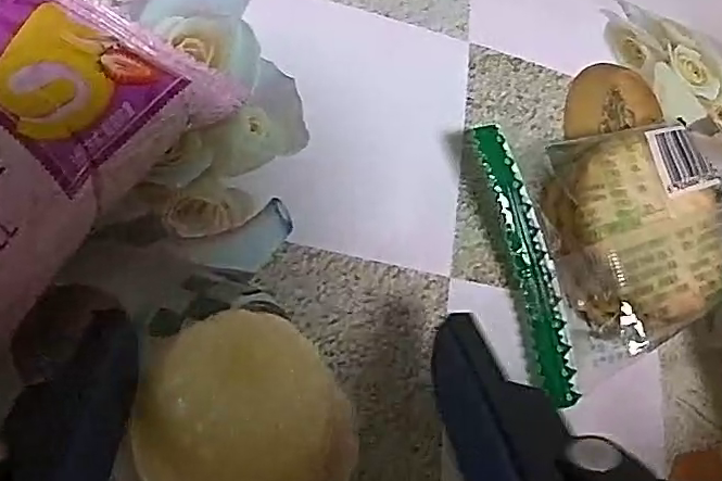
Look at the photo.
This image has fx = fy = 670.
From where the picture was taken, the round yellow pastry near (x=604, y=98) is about 17.6 centimetres away.
